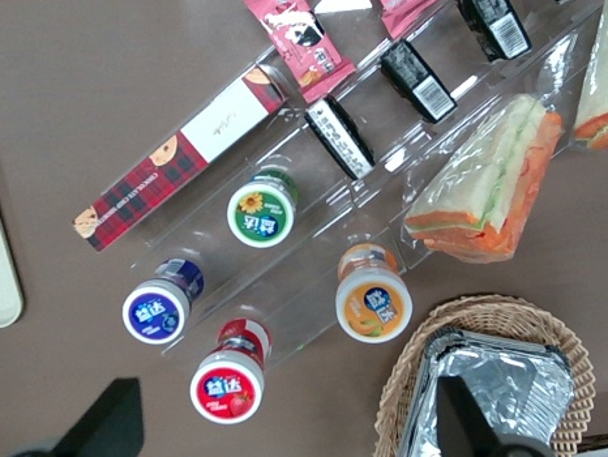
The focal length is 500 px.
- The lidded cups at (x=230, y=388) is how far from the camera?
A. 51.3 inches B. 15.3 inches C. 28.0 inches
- B
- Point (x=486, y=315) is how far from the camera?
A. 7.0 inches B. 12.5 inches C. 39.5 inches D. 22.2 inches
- D
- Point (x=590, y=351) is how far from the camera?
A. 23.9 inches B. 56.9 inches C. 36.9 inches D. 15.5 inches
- A
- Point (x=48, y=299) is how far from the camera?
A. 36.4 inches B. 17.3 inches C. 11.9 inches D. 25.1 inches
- D
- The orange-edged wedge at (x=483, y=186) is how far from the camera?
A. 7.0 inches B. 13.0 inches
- B
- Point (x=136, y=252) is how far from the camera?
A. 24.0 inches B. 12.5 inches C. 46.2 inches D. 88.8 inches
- A
